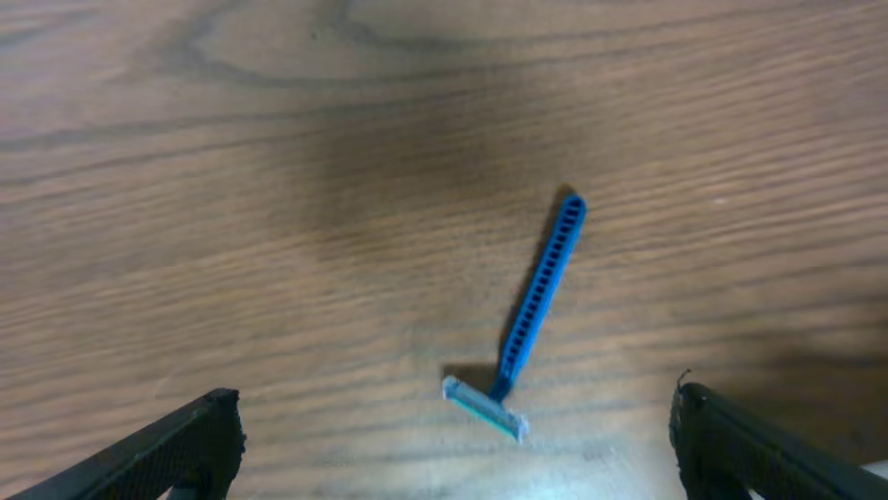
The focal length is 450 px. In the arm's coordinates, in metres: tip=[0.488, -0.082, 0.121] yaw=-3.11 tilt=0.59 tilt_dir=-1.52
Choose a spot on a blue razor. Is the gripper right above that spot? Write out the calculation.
Blue razor: at (534, 311)
Spot straight below the gripper: (449, 354)
Gap right in the image ≈ 0.042 m
Gap up in the image ≈ 0.022 m
Image right, in the arm's axes = (cos(yaw), sin(yaw)) = (cos(-3.11), sin(-3.11)) = (-1.000, -0.032)
Image up, in the arm's axes = (-sin(yaw), cos(yaw)) = (0.032, -1.000)
Move = gap right × image right + gap up × image up = 0.042 × (-1.000, -0.032) + 0.022 × (0.032, -1.000) = (-0.041, -0.023) m
New position = tip + move = (0.488, -0.082) + (-0.041, -0.023) = (0.447, -0.105) m
Distance to move = √((-0.041)² + (-0.023)²) = 0.047 m
Lined up (within 0.02 m)? 0.047 ≥ 0.02, so no
